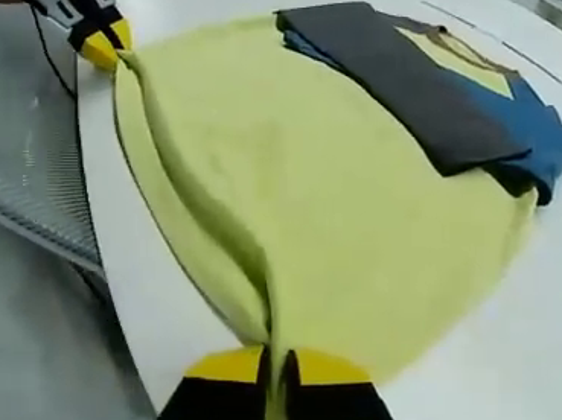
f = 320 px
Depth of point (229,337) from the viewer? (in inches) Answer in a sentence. I'd estimate 5.1 inches.
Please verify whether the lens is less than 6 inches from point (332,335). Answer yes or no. Yes
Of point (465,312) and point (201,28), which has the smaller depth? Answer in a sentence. Point (465,312) is in front.
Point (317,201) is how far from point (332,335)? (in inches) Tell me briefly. 2.7 inches or so.
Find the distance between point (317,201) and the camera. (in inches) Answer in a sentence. Point (317,201) sits about 6.4 inches away.
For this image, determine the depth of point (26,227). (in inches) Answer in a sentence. It's 5.0 inches away.
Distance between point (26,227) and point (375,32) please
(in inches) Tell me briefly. Around 14.3 inches, point to point.
